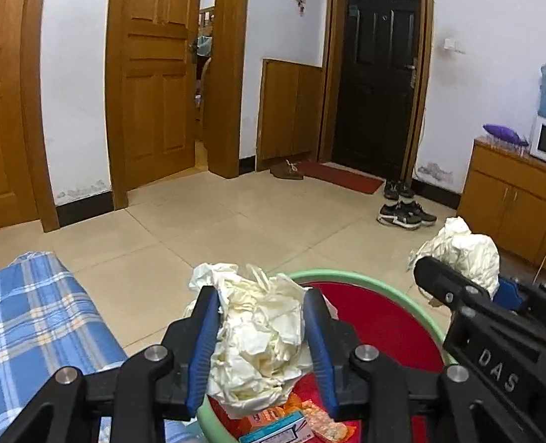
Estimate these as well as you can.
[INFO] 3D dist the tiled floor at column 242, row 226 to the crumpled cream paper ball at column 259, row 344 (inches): 59
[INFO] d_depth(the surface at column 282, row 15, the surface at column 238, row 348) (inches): 75
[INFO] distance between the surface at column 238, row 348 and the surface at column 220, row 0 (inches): 92
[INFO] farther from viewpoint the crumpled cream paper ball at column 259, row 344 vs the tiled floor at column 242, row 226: tiled floor
